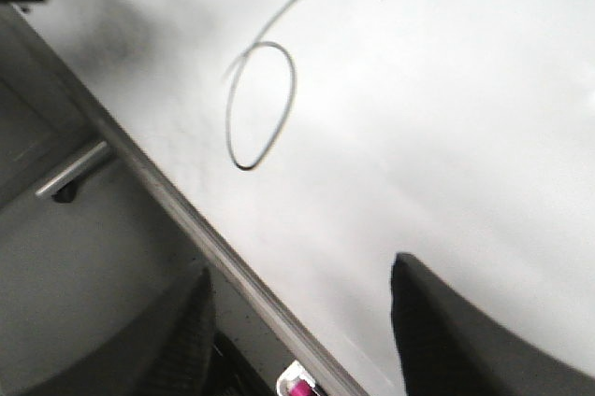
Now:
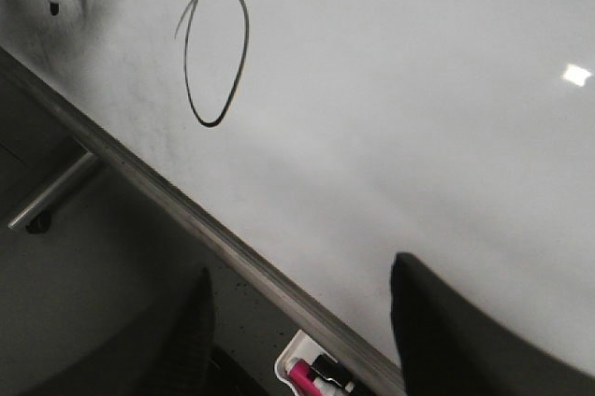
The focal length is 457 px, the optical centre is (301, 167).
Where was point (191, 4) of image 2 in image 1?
[242, 56]
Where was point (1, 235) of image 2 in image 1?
[28, 201]
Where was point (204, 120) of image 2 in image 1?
[239, 163]
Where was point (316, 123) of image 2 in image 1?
[346, 191]
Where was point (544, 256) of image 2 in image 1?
hidden
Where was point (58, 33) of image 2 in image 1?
[111, 52]
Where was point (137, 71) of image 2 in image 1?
[182, 104]
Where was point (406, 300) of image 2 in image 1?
on the gripper
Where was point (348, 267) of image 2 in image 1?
[359, 328]
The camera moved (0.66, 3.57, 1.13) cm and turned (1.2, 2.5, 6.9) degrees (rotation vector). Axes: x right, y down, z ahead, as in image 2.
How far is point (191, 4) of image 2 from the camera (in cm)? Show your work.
Same point in image 1: (242, 56)
Lens distortion: small
With the camera's turn undone = (242, 56) rotated by (-1.2, -2.5, -6.9) degrees = (210, 74)
Shift in y = 74 - 4 = 70 px
Pixels from centre = 74 - 167 = -93 px
Depth = (focal length × move down - pixels from centre × move ahead) / shift = (457 × 3.57 - (-93) × 1.13) / 70 = (1631.49 - (-105.09)) / 70 = 1736.58 / 70 = 24.8 cm
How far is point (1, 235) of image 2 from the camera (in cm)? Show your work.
Same point in image 1: (28, 201)
Lens distortion: small
With the camera's turn undone = (28, 201) rotated by (-1.2, -2.5, -6.9) degrees = (6, 246)
Shift in y = 246 - 235 = 11 px
Pixels from centre = 246 - 167 = 79 px
Depth = (focal length × move down - pixels from centre × move ahead) / shift = (457 × 3.57 - 79 × 1.13) / 11 = (1631.49 - 89.27) / 11 = 1542.22 / 11 = 140.2 cm
